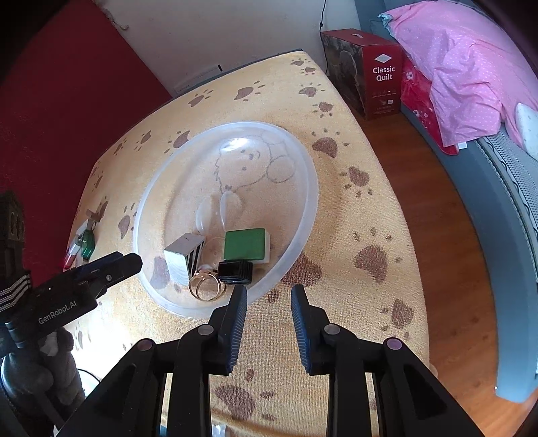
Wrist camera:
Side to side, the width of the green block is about 28 mm.
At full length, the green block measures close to 42 mm.
